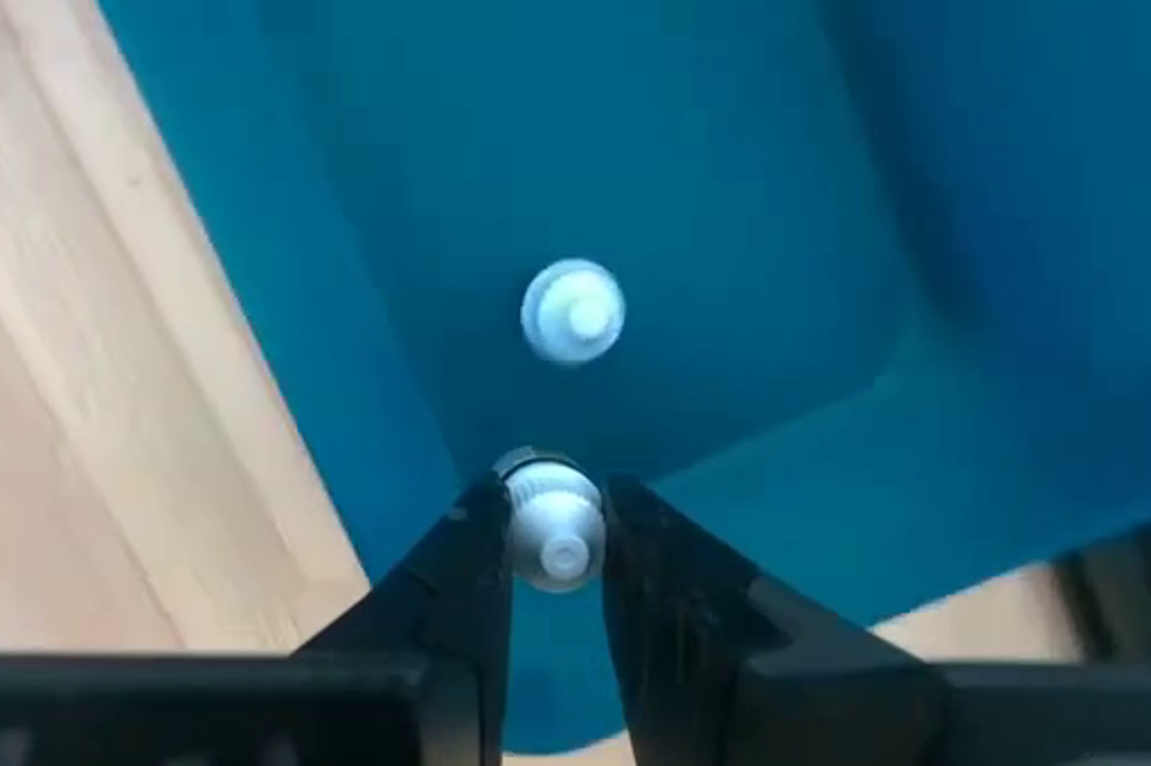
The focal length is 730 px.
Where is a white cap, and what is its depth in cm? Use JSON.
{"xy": [575, 312], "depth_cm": 13.7}
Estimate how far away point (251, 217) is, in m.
0.153
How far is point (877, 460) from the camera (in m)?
0.148
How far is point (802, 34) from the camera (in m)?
0.148
